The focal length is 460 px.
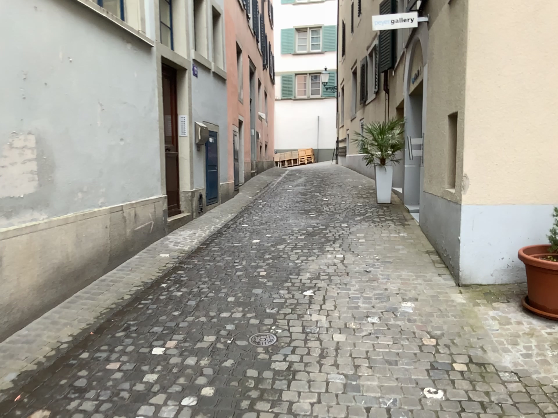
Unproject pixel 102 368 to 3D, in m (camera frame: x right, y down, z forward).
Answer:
(-1.04, 0.96, 2.78)

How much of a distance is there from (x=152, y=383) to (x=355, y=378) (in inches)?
45.2

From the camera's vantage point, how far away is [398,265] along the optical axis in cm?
461

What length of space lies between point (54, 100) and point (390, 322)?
3055 mm

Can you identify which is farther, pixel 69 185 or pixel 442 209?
pixel 442 209

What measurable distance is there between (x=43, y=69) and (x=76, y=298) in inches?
72.0

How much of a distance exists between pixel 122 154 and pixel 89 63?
949 millimetres

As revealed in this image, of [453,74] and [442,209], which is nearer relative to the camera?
[453,74]

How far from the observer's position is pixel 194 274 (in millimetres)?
4562

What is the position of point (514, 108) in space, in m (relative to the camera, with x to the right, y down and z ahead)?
(2.01, -0.84, 3.87)

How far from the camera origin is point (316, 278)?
4.30 metres

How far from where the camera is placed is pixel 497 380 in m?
2.56

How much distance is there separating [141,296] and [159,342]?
36.5 inches

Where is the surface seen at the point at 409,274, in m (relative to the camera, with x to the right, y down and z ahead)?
(1.28, 0.61, 4.35)

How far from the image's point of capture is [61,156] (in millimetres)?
3684

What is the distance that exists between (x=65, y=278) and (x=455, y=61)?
3.81 m

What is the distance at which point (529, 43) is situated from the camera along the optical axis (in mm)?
3807

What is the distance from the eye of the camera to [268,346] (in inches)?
119

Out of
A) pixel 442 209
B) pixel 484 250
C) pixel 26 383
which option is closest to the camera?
pixel 26 383

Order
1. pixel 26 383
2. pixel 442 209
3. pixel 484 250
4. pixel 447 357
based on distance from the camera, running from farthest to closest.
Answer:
1. pixel 442 209
2. pixel 484 250
3. pixel 447 357
4. pixel 26 383

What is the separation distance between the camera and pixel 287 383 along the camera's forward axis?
2586 millimetres

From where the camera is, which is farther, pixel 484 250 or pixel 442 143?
pixel 442 143

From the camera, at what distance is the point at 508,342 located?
2988 mm
